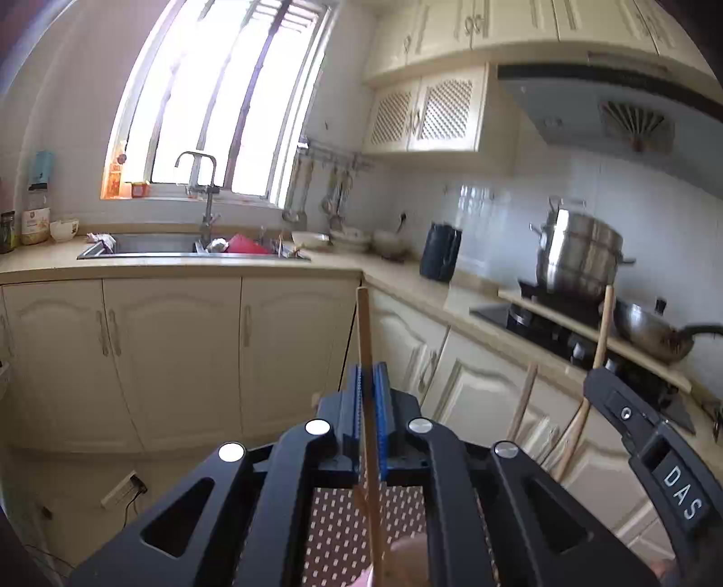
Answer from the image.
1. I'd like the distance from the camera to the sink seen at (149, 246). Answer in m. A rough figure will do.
0.90 m
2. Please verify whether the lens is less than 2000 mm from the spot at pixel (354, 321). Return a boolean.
true
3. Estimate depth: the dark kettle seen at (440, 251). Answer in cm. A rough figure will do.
104 cm
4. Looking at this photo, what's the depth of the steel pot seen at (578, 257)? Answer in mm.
593 mm
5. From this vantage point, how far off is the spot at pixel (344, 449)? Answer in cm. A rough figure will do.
7 cm
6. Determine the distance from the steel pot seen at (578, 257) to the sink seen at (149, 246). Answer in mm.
1532 mm
